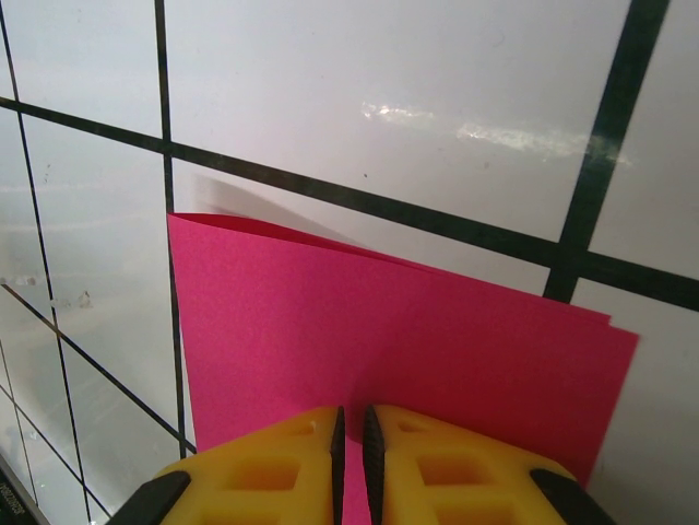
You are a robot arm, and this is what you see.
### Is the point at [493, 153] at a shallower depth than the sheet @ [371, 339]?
Yes.

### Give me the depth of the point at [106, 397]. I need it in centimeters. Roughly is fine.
About 19 cm.

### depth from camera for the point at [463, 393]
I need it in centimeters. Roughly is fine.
About 8 cm.

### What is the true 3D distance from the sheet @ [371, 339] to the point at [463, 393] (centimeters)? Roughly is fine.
About 2 cm.

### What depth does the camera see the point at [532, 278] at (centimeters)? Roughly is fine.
About 7 cm.

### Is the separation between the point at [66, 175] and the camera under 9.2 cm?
No.

